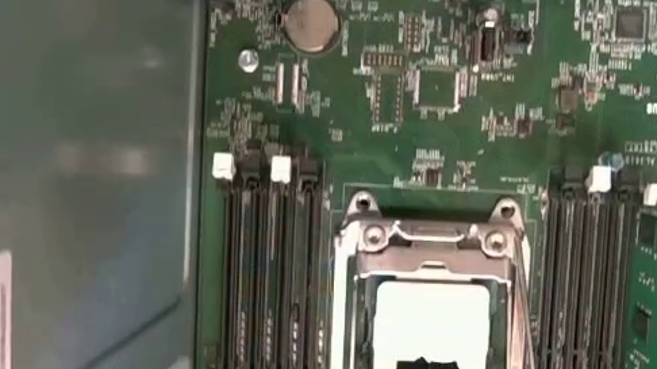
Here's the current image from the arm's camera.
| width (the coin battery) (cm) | 2 |
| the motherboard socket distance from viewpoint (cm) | 20 |
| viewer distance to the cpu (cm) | 20 |
